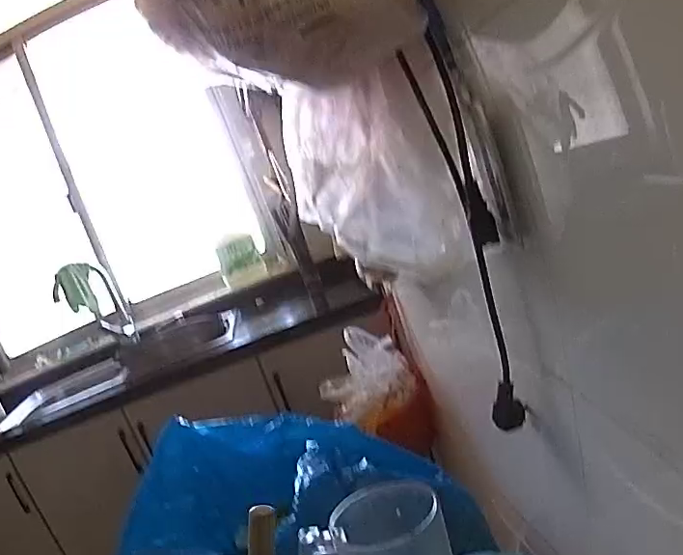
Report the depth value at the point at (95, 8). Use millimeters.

1866

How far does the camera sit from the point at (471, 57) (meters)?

0.439

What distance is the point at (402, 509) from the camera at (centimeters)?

40.0

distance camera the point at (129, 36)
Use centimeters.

188.9

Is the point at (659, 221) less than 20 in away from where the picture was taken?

Yes.

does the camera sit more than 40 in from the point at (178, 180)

Yes.

